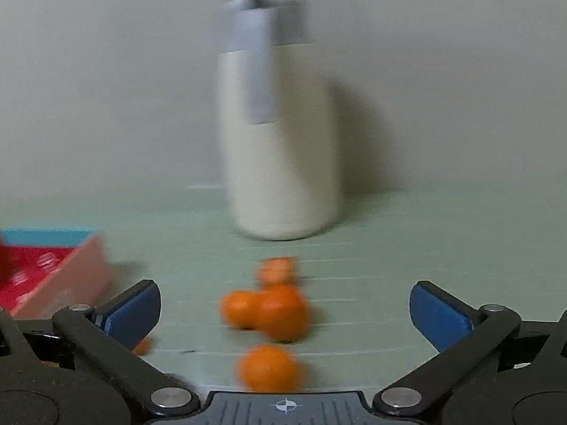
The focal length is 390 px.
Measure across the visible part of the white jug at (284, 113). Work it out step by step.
True span ≈ 12.4 cm
Opposite edges: (219, 121), (331, 109)
Apparent span = √((331 - 219)² + (121 - 109)²) = 113 px
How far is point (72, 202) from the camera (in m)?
0.646
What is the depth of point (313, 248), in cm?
41.3
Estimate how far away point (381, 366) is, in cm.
24.0
